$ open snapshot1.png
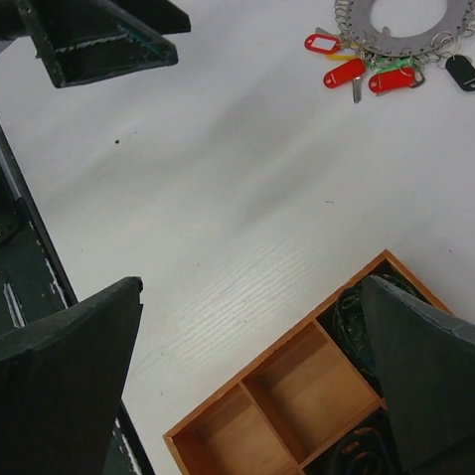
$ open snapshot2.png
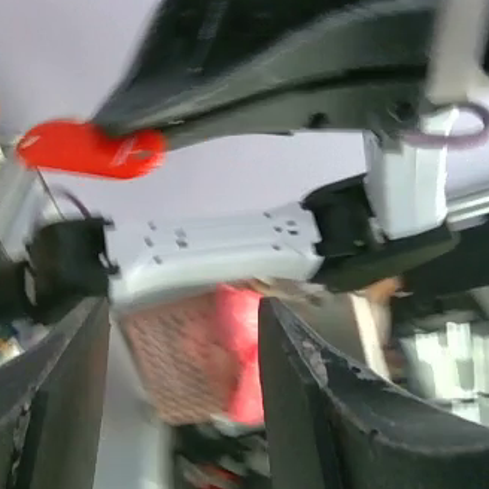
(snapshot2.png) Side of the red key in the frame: left.
